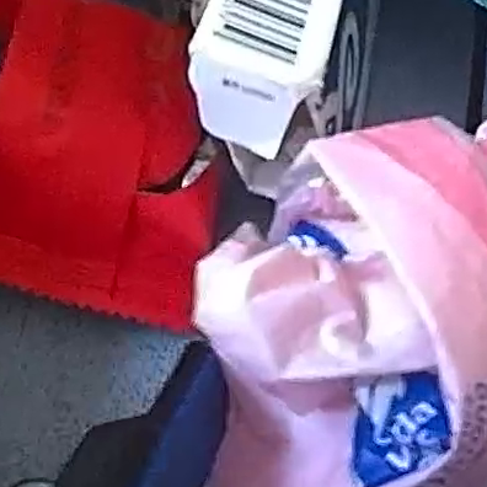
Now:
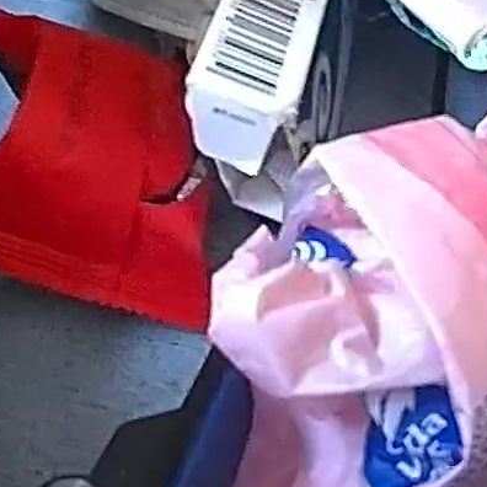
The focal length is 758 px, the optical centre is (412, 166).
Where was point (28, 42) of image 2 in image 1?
[9, 7]
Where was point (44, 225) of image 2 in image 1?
[27, 220]
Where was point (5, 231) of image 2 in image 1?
out of view
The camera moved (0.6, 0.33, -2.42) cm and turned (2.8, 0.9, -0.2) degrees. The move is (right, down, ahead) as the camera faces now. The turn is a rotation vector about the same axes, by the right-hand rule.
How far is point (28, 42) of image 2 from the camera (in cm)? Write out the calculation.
Same point in image 1: (9, 7)
Lens distortion: too large to triangulate
Depth ≈ 16.6 cm
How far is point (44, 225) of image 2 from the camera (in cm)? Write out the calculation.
Same point in image 1: (27, 220)
Lens distortion: too large to triangulate
Depth ≈ 14.9 cm
